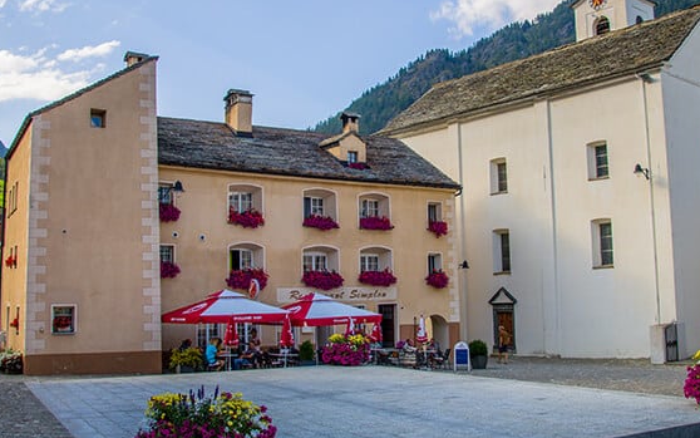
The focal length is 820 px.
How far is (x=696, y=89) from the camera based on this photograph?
32.0 metres

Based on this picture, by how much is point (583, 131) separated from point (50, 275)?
20.4 metres

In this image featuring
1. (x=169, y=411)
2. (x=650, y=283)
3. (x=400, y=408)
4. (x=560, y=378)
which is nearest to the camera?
(x=169, y=411)

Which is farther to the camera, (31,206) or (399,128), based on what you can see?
(399,128)

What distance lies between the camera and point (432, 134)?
39119 mm

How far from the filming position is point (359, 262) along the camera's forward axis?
99.0 feet

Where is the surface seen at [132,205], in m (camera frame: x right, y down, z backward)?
(-6.53, -0.42, -24.86)

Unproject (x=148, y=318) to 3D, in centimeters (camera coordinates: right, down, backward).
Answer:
(-598, 294, -2463)

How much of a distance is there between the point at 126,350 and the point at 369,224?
10.0 meters

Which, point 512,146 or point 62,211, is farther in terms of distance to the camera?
point 512,146

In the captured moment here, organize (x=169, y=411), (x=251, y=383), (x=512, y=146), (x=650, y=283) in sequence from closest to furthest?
(x=169, y=411) < (x=251, y=383) < (x=650, y=283) < (x=512, y=146)

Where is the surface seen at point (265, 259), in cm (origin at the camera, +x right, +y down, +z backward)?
(-288, 136, -2809)

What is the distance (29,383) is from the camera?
20248mm

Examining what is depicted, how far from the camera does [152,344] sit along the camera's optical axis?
80.6ft

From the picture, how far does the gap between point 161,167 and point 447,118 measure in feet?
52.5

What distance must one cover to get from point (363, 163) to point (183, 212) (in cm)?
795

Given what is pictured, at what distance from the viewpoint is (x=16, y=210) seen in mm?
26425

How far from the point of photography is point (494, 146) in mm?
35715

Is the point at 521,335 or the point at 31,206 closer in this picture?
the point at 31,206

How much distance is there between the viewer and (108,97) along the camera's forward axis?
24925 mm

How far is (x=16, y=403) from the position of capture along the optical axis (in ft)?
52.0

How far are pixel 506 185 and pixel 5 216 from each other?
1995cm

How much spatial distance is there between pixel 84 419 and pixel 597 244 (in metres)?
23.4
